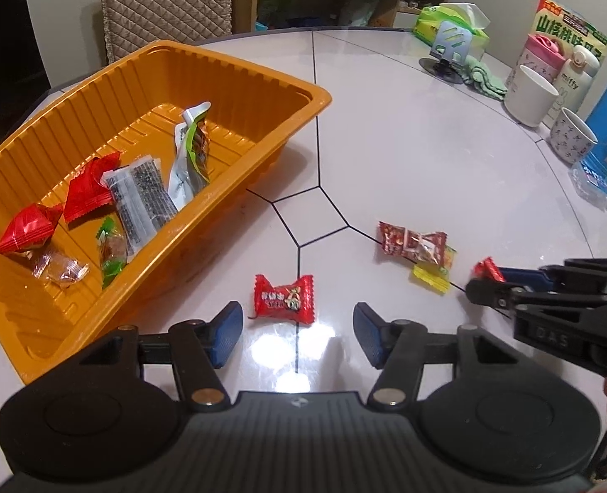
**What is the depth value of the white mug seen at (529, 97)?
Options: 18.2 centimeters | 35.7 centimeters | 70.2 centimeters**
35.7 centimeters

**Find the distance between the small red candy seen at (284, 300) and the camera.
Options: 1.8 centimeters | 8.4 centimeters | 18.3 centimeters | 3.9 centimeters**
18.3 centimeters

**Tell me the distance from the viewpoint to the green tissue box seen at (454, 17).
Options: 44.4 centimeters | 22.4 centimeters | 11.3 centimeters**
44.4 centimeters

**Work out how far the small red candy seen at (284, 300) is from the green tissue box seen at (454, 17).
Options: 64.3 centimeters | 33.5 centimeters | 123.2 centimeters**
64.3 centimeters

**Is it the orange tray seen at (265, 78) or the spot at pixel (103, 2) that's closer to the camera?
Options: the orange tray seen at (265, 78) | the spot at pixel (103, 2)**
the orange tray seen at (265, 78)

